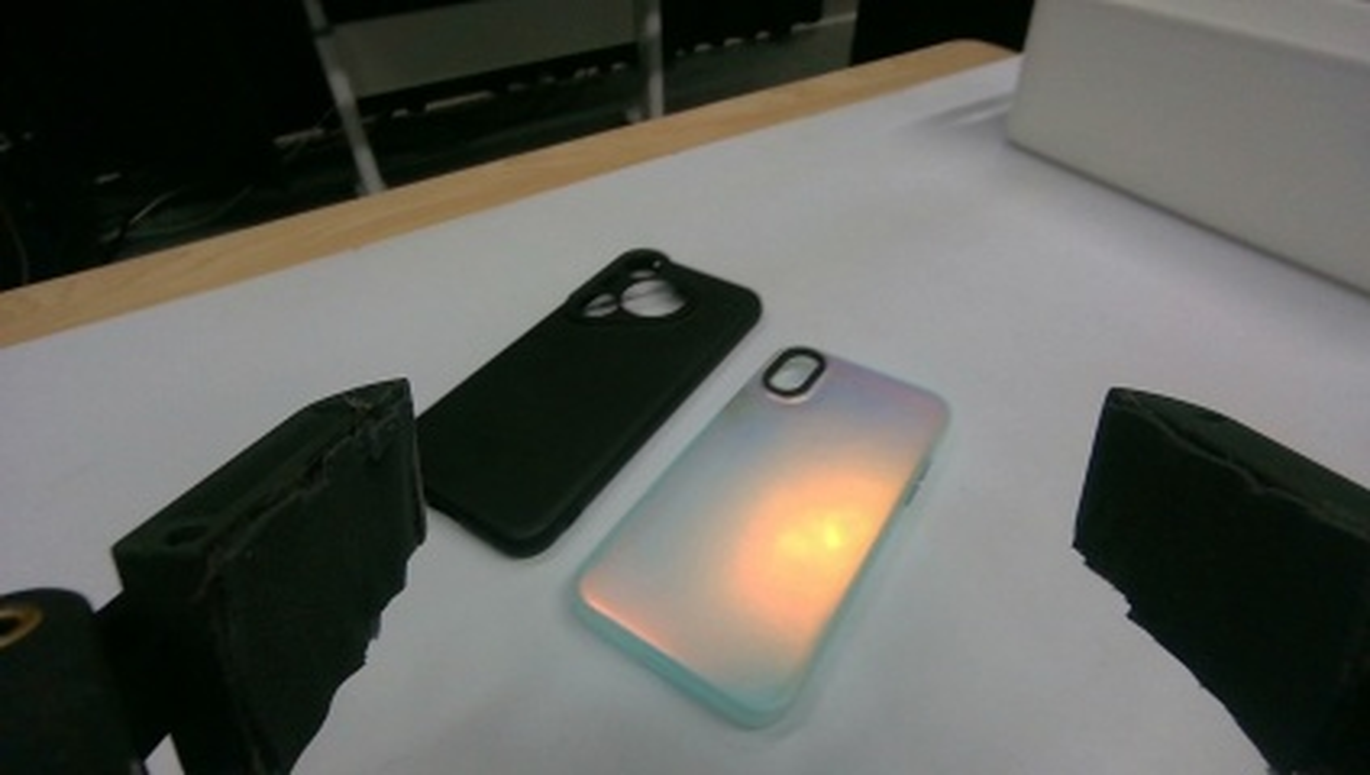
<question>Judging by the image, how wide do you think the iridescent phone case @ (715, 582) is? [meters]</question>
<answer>0.075 m.</answer>
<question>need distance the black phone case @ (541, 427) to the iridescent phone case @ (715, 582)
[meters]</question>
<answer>0.087 m.</answer>
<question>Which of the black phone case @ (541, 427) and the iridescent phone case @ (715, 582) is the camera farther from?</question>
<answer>The black phone case.</answer>
